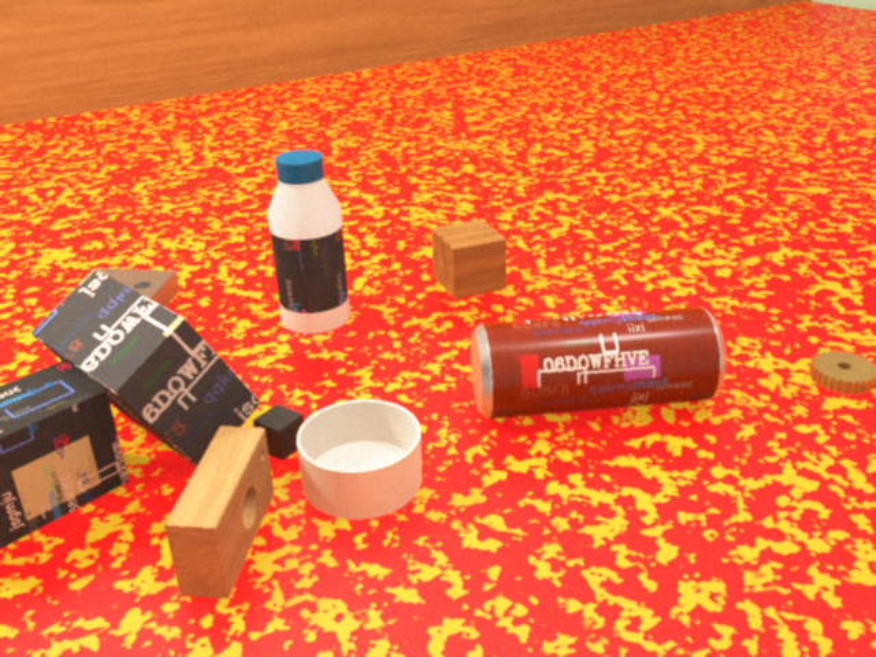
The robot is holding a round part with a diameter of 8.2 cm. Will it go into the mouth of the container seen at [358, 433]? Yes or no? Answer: No.
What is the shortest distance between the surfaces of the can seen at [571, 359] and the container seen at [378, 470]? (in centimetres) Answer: 4.3
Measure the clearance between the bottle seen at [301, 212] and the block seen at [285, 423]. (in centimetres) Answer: 11.3
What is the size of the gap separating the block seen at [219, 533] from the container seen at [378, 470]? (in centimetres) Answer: 1.4
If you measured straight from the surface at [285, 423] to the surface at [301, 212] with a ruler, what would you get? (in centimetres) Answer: 15.0
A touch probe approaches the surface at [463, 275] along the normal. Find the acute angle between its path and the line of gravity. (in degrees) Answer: 90
